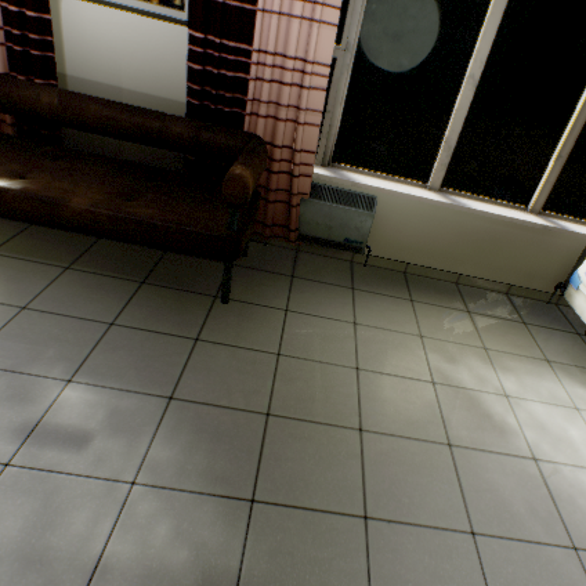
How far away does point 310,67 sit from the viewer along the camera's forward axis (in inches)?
122

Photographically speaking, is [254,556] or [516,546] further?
[516,546]

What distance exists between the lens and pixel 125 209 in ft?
9.14

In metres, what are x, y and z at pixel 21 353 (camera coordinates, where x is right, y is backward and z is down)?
(-1.39, -2.40, 0.32)

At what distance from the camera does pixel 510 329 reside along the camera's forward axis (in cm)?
348

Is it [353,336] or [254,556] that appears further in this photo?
[353,336]

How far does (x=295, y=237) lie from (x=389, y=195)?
86 cm

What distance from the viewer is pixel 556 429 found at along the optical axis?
2.55 metres

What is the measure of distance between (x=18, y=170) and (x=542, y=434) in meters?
3.65

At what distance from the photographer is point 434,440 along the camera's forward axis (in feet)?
7.63

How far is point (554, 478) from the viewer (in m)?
2.22

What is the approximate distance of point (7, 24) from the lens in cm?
322

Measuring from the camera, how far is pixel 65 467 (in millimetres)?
1885

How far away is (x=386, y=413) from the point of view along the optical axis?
244 centimetres

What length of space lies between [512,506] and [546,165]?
2.83 meters

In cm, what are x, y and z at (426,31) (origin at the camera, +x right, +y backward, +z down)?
(98, -323, -189)

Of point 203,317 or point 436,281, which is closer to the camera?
point 203,317

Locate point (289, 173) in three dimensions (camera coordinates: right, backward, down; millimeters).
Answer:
(-10, -3539, -929)

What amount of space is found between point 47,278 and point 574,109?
4027mm

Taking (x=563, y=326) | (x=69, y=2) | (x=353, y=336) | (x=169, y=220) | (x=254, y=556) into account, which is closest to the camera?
(x=254, y=556)

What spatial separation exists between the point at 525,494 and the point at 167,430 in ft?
5.94

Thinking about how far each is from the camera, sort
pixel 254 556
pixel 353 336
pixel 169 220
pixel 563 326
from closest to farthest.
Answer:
pixel 254 556, pixel 169 220, pixel 353 336, pixel 563 326

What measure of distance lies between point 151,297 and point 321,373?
1247mm
